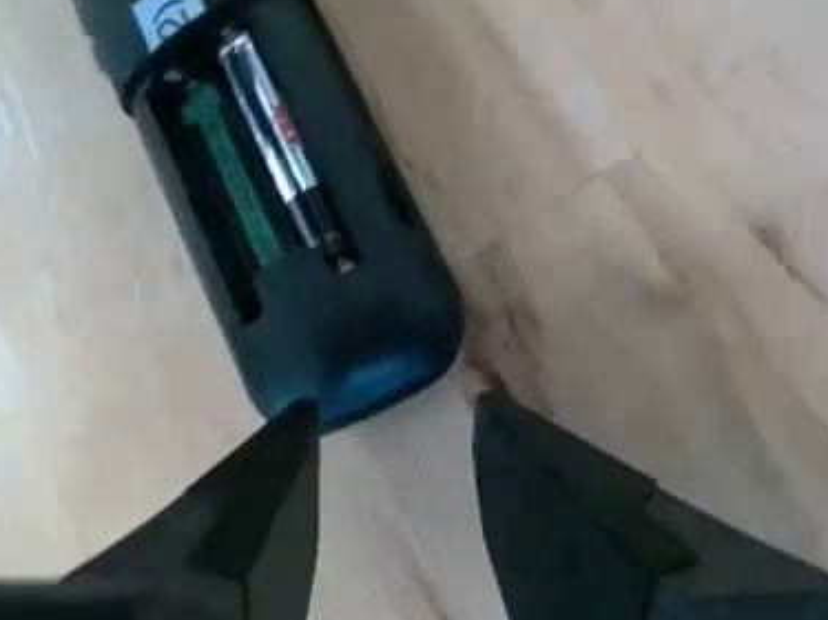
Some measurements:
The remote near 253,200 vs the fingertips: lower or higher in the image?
The remote near 253,200 is higher in the image.
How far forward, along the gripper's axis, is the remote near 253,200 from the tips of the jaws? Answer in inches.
0.8 in from the fingertips.
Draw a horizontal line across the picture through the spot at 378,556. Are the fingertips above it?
Yes.
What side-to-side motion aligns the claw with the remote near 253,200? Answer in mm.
My estimate is 24 mm left.
